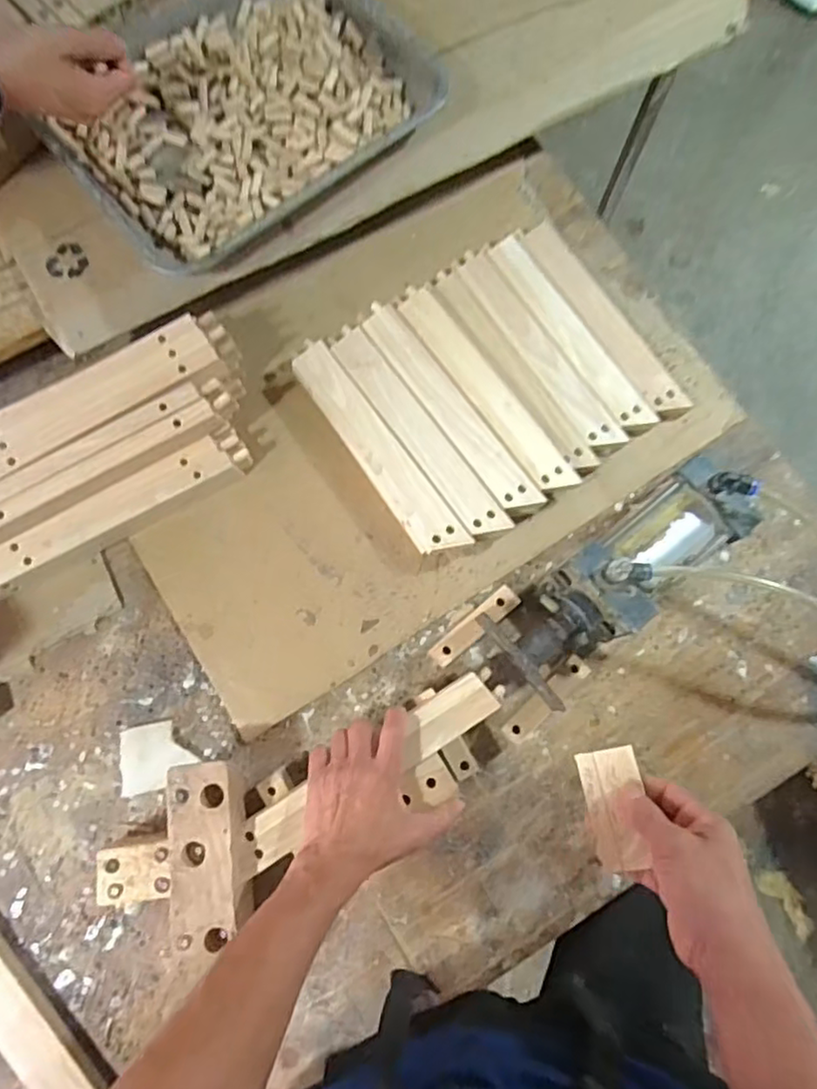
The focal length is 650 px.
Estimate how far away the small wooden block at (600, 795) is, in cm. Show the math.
Edge pixels: (604, 749), (631, 874)
Real size ≈ 9.9 cm
Size in the image = √((631 − 604)² + (874 − 749)²) = 128 px
Distance = focal length × real size / size in the image = 650 × 9.9 / 128 = 50.3 cm
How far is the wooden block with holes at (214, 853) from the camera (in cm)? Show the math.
Edge pixels: (203, 762), (208, 967)
Real size ≈ 18.8 cm
Size in the image = √((208 − 203)² + (967 − 762)²) = 205 px
Distance = focal length × real size / size in the image = 650 × 18.8 / 205 = 59.6 cm
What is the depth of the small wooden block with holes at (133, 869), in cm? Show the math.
Edge pixels: (96, 873), (170, 873)
Real size ≈ 6.9 cm
Size in the image = 170 − 96 = 74 px
Distance = focal length × real size / size in the image = 650 × 6.9 / 74 = 60.6 cm
